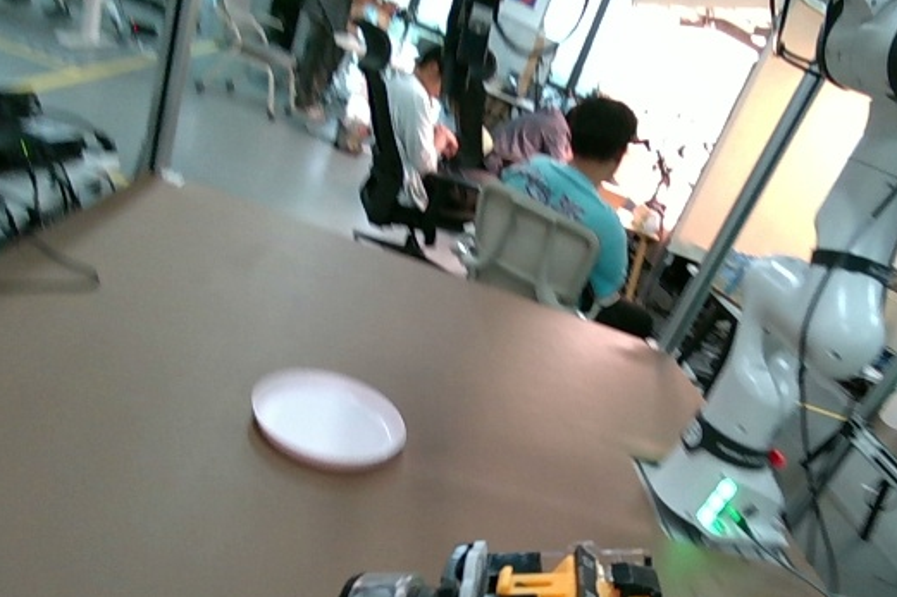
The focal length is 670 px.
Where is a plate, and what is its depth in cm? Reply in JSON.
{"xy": [324, 417], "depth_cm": 85.1}
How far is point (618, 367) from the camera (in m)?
1.477
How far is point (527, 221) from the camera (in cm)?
221.9
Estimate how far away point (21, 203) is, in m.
1.024
